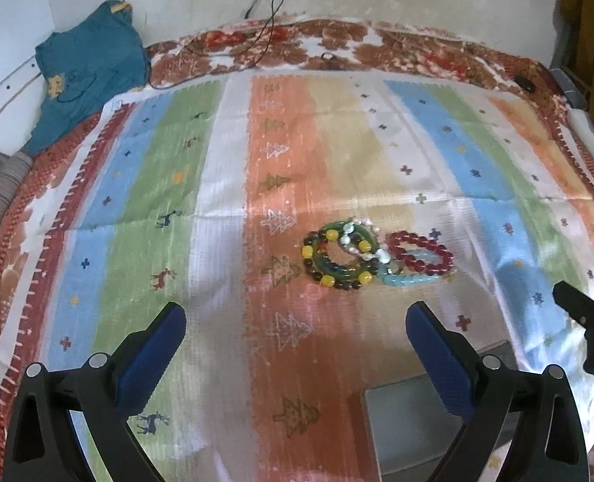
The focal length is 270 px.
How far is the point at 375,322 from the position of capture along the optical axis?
256 mm

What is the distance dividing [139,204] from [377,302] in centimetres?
33.3

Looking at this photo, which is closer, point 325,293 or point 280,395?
point 280,395

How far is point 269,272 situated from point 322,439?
177 millimetres

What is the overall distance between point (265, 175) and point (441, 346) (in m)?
0.325

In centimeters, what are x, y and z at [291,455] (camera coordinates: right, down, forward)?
(-0.4, 18.5, 17.8)

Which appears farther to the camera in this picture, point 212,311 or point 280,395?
point 212,311

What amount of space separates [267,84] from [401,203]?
392 mm

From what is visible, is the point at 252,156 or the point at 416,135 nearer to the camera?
the point at 252,156

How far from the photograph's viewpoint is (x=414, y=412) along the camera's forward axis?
0.491 ft

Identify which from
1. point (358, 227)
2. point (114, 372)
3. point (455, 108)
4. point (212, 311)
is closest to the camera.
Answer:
point (114, 372)

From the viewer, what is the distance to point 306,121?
1.419ft

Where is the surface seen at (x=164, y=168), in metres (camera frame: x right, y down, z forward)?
(-0.206, -0.112, 0.375)

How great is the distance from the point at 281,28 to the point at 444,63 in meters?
0.523

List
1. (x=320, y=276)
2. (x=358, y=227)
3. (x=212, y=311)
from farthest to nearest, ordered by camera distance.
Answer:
1. (x=358, y=227)
2. (x=320, y=276)
3. (x=212, y=311)

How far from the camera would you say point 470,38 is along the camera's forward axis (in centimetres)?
65.1

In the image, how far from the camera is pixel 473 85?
57.9 centimetres

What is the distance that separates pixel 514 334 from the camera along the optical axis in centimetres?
22.6

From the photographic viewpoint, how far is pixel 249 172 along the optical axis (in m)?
0.365

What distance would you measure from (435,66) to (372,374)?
0.821 meters

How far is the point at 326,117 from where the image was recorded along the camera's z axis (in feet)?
1.440

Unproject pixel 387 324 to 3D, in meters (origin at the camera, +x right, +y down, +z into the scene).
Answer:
(0.091, 0.085, 0.254)

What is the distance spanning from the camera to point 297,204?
33.6 cm
